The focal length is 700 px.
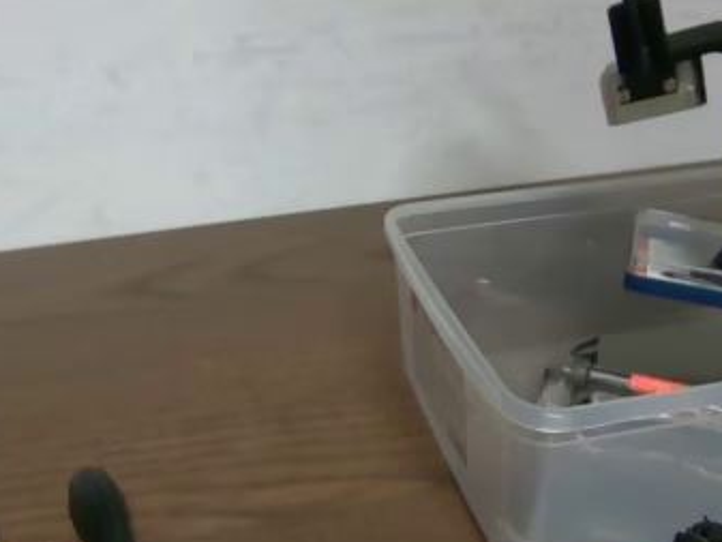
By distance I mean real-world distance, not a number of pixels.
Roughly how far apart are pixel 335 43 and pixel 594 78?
23.1cm

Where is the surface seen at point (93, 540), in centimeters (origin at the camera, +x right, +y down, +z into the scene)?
(-12.0, 12.0, 29.9)

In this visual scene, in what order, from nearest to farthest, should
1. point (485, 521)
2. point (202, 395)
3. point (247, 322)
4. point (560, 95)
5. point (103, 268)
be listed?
1. point (485, 521)
2. point (202, 395)
3. point (247, 322)
4. point (103, 268)
5. point (560, 95)

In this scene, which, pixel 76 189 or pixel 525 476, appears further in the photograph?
pixel 76 189

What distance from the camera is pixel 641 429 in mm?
241

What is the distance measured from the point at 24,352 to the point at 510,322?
0.307 meters

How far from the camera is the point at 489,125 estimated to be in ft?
2.004

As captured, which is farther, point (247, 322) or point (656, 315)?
point (247, 322)

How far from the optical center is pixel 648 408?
0.240 m

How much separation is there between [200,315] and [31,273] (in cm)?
16.1

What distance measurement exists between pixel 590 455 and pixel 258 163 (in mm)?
400

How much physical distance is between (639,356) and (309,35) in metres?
0.335

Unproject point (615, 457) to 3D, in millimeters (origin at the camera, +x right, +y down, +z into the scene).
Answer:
(92, 67, 250)

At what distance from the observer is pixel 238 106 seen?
1.813ft

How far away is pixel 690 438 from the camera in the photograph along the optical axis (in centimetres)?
25.4

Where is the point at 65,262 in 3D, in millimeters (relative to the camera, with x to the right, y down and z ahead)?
(-238, -7, 551)

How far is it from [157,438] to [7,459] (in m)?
0.078

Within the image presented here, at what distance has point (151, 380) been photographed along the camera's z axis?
41.2 centimetres

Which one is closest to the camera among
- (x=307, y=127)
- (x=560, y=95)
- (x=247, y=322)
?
(x=247, y=322)

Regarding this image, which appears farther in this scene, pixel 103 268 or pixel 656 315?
pixel 103 268

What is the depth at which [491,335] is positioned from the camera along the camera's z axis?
0.408 m

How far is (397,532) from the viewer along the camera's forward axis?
0.310 metres

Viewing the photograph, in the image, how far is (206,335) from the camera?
0.453m
